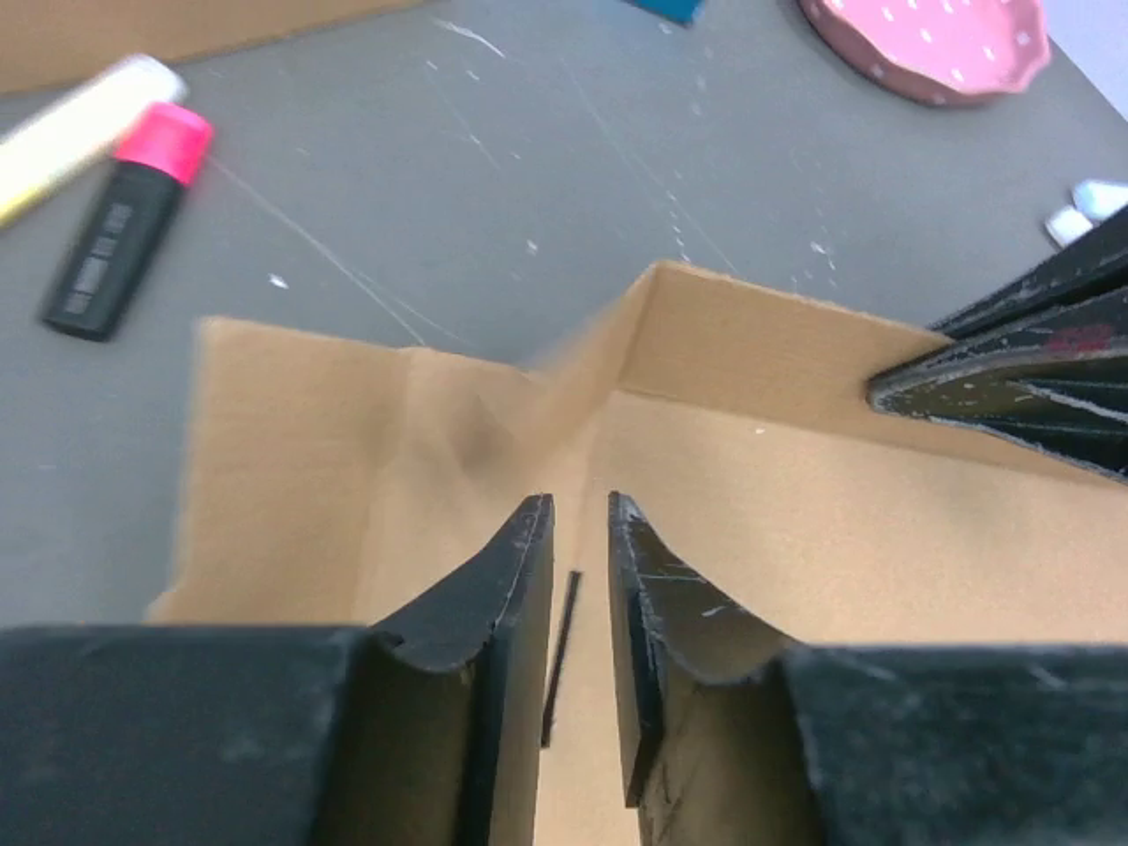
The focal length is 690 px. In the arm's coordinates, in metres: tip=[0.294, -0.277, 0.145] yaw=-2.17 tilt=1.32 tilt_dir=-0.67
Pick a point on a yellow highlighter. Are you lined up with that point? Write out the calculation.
Yellow highlighter: at (60, 140)
Going straight down, the gripper lands at: (493, 612)
Gap right in the image: about -0.186 m
Gap up in the image: about 0.168 m
Image right, in the arm's axes = (cos(yaw), sin(yaw)) = (cos(-2.17), sin(-2.17)) = (-0.564, -0.826)
Image up, in the arm's axes = (-sin(yaw), cos(yaw)) = (0.826, -0.564)
Move = gap right * image right + gap up * image up = -0.186 * (-0.564, -0.826) + 0.168 * (0.826, -0.564) = (0.244, 0.059) m
Target = tip + move = (0.294, -0.277) + (0.244, 0.059) = (0.538, -0.218) m
Distance to move = sqrt(0.244^2 + 0.059^2) = 0.251 m
Lined up (within 0.02 m)? 0.251 >= 0.02, so no
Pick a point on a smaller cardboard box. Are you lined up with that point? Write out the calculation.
Smaller cardboard box: at (753, 422)
Going straight down, the gripper lands at: (493, 612)
Gap right in the image: about 0.065 m
Gap up in the image: about 0.046 m
Image right, in the arm's axes = (cos(yaw), sin(yaw)) = (cos(-2.17), sin(-2.17)) = (-0.564, -0.826)
Image up, in the arm's axes = (-sin(yaw), cos(yaw)) = (0.826, -0.564)
Move = gap right * image right + gap up * image up = 0.065 * (-0.564, -0.826) + 0.046 * (0.826, -0.564) = (0.001, -0.080) m
Target = tip + move = (0.294, -0.277) + (0.001, -0.080) = (0.295, -0.357) m
Distance to move = sqrt(0.001^2 + (-0.080)^2) = 0.080 m
Lined up (within 0.02 m)? 0.080 >= 0.02, so no
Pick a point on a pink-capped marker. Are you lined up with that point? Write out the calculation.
Pink-capped marker: at (163, 154)
Going straight down, the gripper lands at: (493, 612)
Gap right in the image: about -0.149 m
Gap up in the image: about 0.168 m
Image right, in the arm's axes = (cos(yaw), sin(yaw)) = (cos(-2.17), sin(-2.17)) = (-0.564, -0.826)
Image up, in the arm's axes = (-sin(yaw), cos(yaw)) = (0.826, -0.564)
Move = gap right * image right + gap up * image up = -0.149 * (-0.564, -0.826) + 0.168 * (0.826, -0.564) = (0.223, 0.028) m
Target = tip + move = (0.294, -0.277) + (0.223, 0.028) = (0.517, -0.249) m
Distance to move = sqrt(0.223^2 + 0.028^2) = 0.225 m
Lined up (within 0.02 m)? 0.225 >= 0.02, so no
